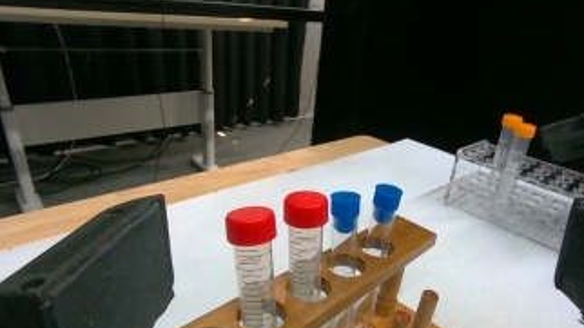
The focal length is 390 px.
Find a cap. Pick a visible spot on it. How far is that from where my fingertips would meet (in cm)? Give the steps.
Where the fingertips would meet: pixel (362, 219), depth ≈ 11.2 cm
Cap: pixel (251, 220), depth ≈ 16.1 cm
Forward = object depth - fingertip depth = 16.1 - 11.2 = 4.9 cm
Right of the fingertips ≈ -4.1 cm
Down from the fingertips ≈ 0.3 cm
Total distance = √(forward² + right² + down²) = √(4.9² + (-4.1)² + 0.3²) = 6.4 cm
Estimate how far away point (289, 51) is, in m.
2.574
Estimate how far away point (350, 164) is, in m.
0.592
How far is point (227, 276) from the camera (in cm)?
33.3
